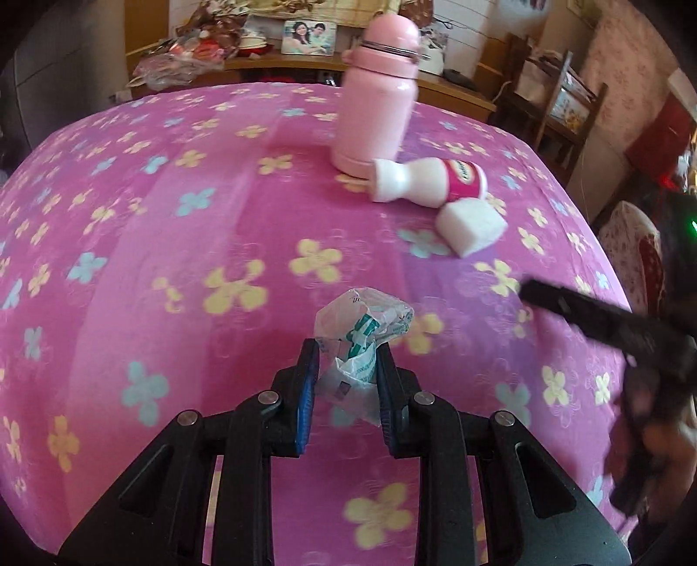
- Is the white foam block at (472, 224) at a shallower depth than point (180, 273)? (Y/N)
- N
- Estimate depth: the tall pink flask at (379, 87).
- roughly 175 millimetres
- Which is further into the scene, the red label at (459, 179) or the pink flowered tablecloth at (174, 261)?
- the red label
